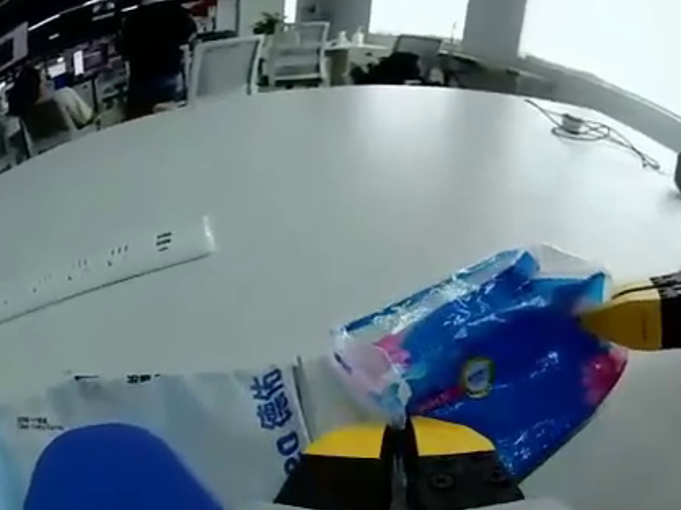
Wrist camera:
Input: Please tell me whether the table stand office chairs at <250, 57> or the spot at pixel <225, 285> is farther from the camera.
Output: The table stand office chairs at <250, 57>.
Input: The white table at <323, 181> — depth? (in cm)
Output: ~33.7 centimeters.
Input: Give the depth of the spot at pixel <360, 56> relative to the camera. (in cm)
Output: ~263.3 centimeters.
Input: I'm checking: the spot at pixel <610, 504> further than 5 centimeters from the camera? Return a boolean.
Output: True
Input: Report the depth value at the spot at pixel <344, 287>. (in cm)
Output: ~21.5 centimeters.
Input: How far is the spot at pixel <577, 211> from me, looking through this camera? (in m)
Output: ~0.314 meters.
